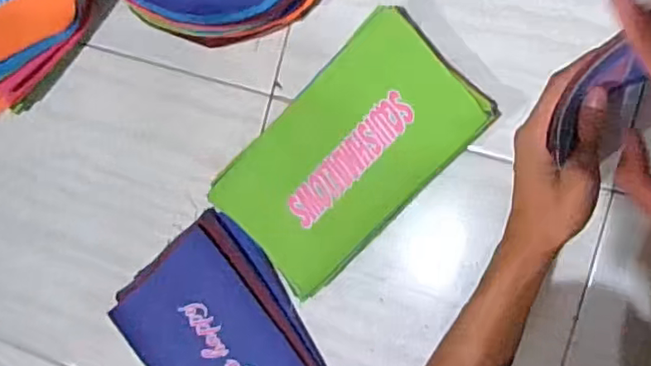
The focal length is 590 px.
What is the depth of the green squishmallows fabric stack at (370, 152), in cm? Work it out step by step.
Opposite edges: (253, 240), (442, 55)
True size ≈ 29.0 cm
Size in the image = √((442 − 253)² + (240 − 55)²) = 264 px
Distance = focal length × true size ÷ size in the image = 590 × 29.0 ÷ 264 = 64.8 cm
